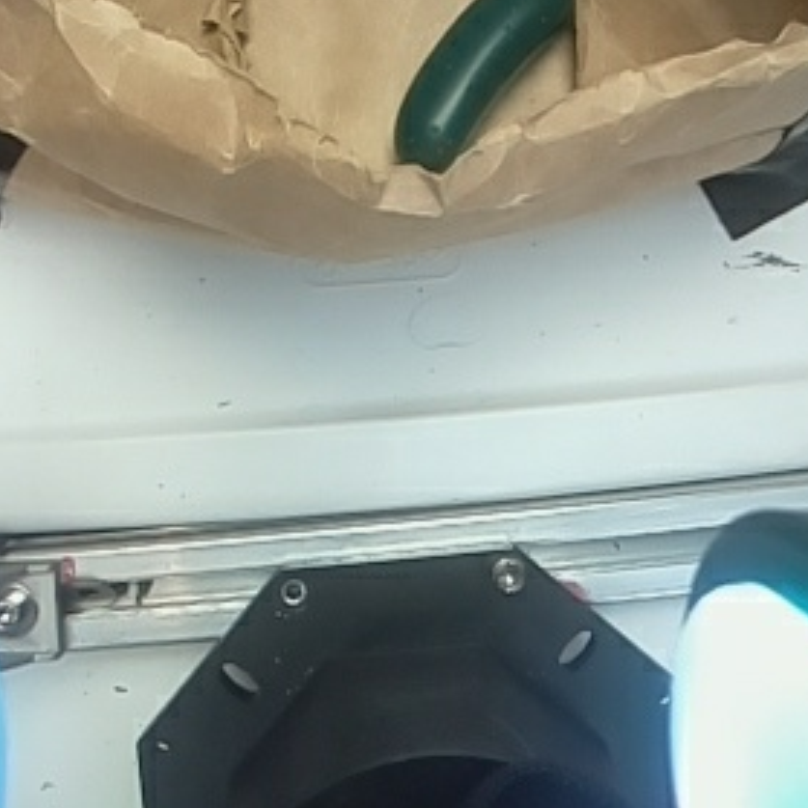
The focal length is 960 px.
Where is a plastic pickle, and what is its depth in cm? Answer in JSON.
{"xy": [482, 68], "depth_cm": 26.6}
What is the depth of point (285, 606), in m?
0.264
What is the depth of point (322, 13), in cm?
28.8
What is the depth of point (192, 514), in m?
0.277
